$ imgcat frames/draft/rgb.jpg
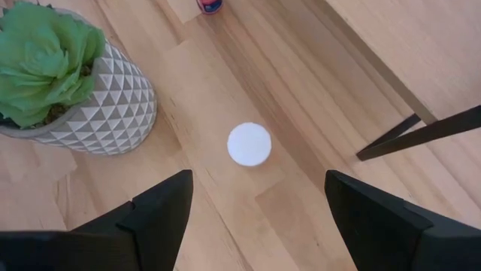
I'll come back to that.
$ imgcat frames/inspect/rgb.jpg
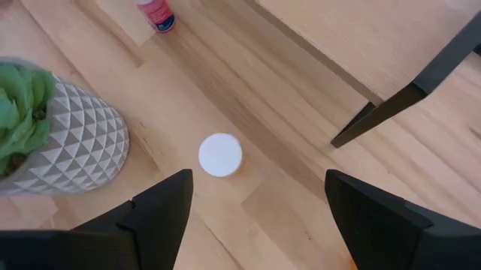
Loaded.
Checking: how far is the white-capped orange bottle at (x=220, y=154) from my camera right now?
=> 248 millimeters
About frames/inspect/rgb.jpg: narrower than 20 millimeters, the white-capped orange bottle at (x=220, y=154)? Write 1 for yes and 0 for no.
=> 0
